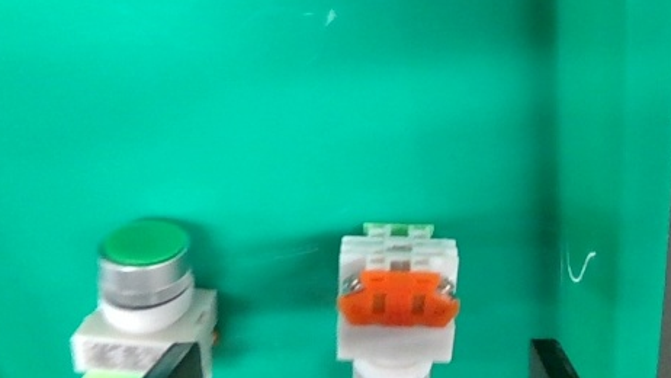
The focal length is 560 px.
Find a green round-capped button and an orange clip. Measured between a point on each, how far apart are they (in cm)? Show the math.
Green round-capped button: pixel (143, 243), depth ≈ 18.4 cm
Orange clip: pixel (397, 298), depth ≈ 17.6 cm
Offset in the image plane ≈ 8.5 cm
Depth offset = 18.4 - 17.6 = 0.8 cm
Distance = sqrt(offset in the image plane^2 + depth offset^2) = sqrt(8.5^2 + 0.8^2) = 8.5 cm
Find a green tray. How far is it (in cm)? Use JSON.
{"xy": [275, 39], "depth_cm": 16.8}
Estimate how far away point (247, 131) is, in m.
0.181
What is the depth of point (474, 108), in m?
0.178
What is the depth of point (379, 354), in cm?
18.4
